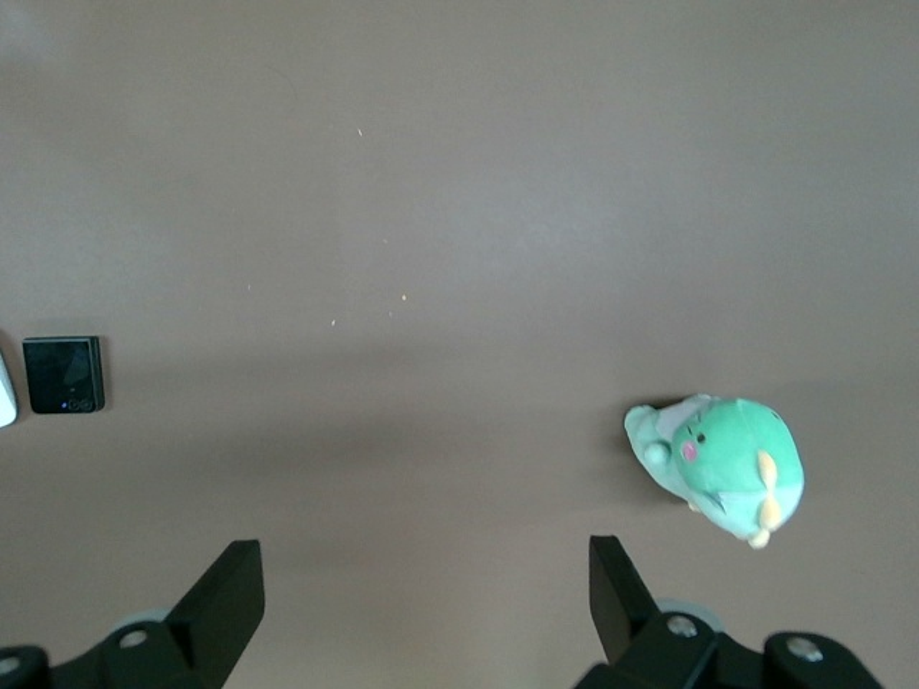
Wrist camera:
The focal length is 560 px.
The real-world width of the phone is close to 7.7 centimeters.
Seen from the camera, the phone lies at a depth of 59.3 centimeters.
